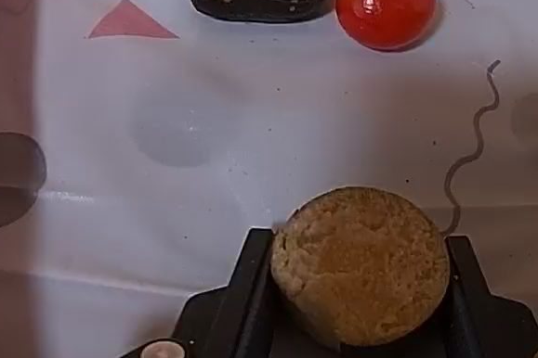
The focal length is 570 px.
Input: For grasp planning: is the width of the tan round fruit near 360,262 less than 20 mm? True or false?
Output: False.
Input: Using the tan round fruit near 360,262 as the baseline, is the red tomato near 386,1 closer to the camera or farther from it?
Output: Farther.
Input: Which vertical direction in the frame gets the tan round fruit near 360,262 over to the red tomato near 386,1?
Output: Up.
